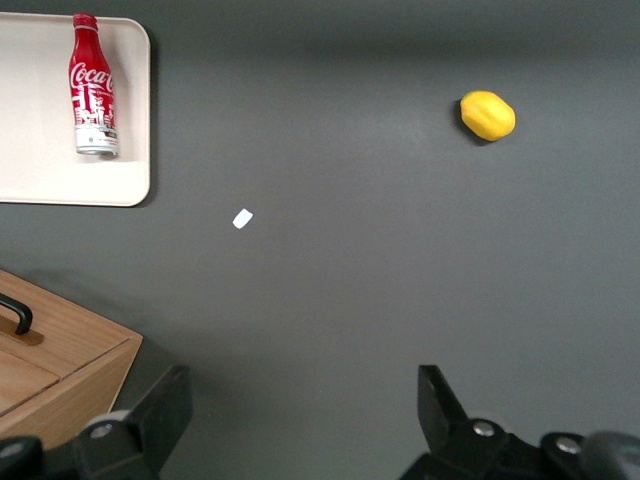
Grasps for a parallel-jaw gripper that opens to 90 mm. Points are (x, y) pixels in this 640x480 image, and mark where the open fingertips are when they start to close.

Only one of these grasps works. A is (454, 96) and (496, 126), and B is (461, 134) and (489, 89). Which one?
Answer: B

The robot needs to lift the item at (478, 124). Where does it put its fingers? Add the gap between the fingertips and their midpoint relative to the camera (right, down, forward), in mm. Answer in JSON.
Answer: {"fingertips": [[460, 96], [506, 137]], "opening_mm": 90, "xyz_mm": [229, -178, 552]}

